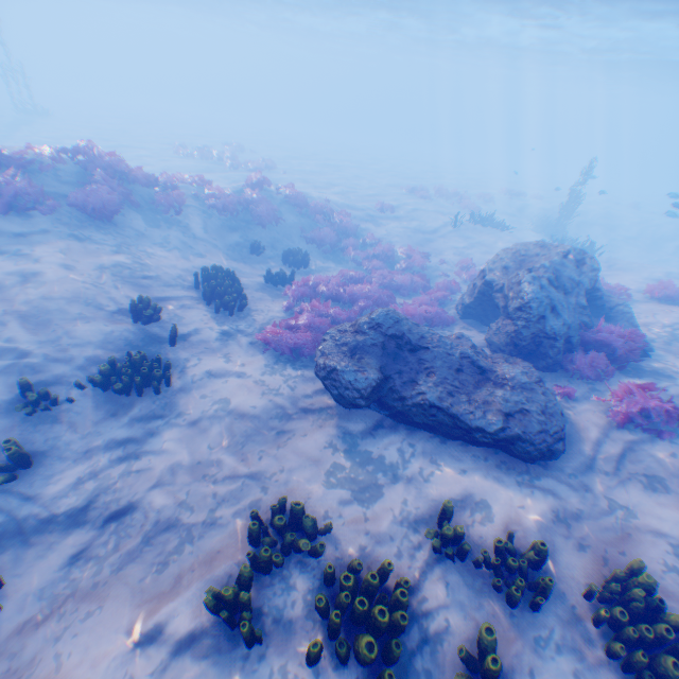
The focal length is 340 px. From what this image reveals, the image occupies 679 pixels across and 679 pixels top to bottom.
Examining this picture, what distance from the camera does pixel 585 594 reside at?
4.50 metres

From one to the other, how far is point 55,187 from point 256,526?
1226 cm

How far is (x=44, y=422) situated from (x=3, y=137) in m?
29.8

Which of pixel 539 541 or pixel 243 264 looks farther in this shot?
pixel 243 264

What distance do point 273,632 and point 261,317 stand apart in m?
7.49

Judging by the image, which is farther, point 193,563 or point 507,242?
point 507,242

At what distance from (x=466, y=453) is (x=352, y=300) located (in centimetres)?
672

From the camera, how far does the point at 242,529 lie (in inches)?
209

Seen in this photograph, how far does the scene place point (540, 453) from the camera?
6.12 m

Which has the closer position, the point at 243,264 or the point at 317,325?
the point at 317,325

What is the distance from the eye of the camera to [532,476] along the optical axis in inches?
238

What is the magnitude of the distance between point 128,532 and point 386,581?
3.97m

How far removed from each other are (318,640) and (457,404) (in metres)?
4.21

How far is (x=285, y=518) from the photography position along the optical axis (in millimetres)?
5180

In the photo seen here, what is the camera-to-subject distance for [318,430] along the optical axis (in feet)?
22.8

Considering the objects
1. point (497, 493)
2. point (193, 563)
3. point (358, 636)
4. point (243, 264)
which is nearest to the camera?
point (358, 636)

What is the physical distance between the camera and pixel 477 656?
13.8ft

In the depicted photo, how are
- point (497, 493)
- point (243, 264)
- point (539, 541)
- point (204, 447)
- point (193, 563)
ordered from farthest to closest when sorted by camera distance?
1. point (243, 264)
2. point (204, 447)
3. point (497, 493)
4. point (193, 563)
5. point (539, 541)

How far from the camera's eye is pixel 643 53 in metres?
32.7

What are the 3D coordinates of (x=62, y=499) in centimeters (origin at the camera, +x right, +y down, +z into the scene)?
(-454, 261, 556)

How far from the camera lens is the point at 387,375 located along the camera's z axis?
281 inches

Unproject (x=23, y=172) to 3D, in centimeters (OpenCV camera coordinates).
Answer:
(-930, -493, 1001)

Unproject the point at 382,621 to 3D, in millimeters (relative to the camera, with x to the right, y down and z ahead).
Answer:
(505, 3311, 3990)
